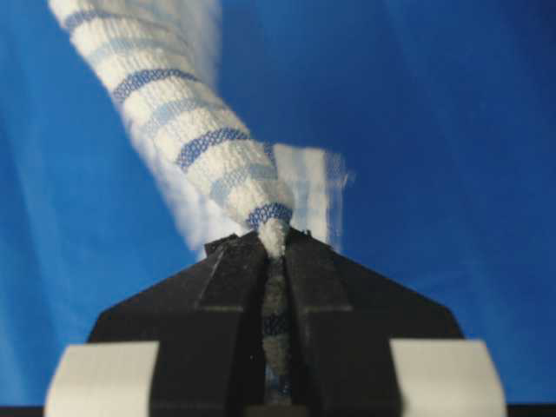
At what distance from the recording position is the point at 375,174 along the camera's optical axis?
0.386 m

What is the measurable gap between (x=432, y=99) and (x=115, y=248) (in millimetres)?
240

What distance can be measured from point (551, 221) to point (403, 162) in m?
0.109

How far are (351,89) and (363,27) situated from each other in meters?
0.048

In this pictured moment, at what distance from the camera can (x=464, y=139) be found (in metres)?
0.394

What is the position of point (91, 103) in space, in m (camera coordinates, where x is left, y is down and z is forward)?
(0.124, -0.077, 0.383)

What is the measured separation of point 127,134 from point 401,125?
18.8 centimetres

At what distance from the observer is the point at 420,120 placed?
1.294ft

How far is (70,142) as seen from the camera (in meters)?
0.380

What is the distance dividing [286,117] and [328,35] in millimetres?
69

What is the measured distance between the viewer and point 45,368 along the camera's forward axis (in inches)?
13.89

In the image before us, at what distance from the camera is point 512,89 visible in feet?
1.315

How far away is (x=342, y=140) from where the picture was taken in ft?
1.275

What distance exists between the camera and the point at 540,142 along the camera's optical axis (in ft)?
1.300

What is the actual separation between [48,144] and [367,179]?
217 mm

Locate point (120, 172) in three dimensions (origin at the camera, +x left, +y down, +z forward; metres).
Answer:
(0.103, -0.030, 0.377)

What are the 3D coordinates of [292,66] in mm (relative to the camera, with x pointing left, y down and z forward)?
(-13, -105, 395)

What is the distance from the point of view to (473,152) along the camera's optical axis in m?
0.393
